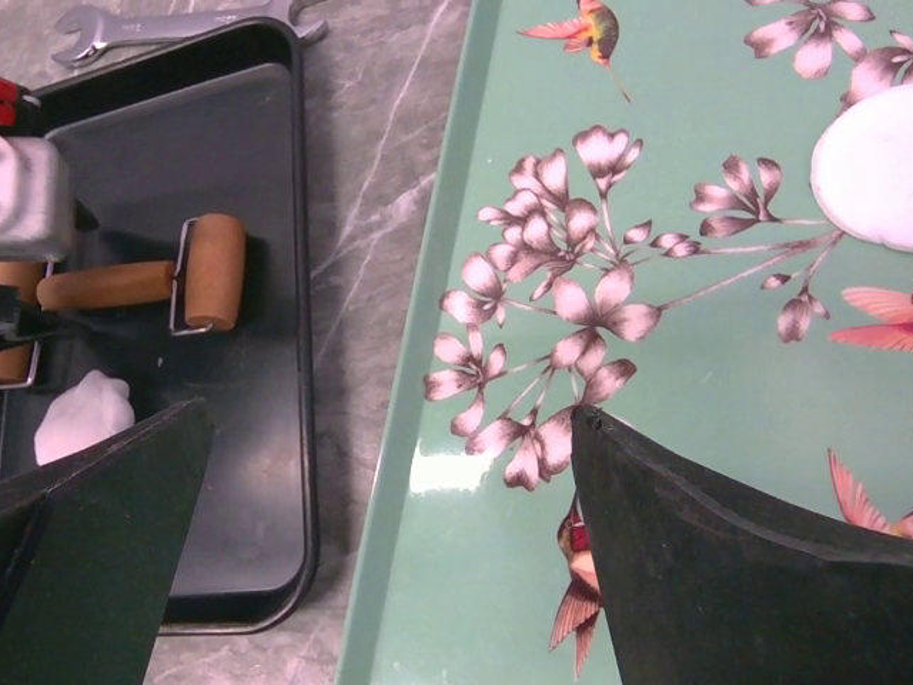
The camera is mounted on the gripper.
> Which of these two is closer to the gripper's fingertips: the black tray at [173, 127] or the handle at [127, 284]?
handle
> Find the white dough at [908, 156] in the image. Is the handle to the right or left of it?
left
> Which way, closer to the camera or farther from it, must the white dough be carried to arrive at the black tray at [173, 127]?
farther
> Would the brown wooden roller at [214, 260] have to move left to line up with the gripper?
no
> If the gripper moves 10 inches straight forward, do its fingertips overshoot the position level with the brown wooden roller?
yes
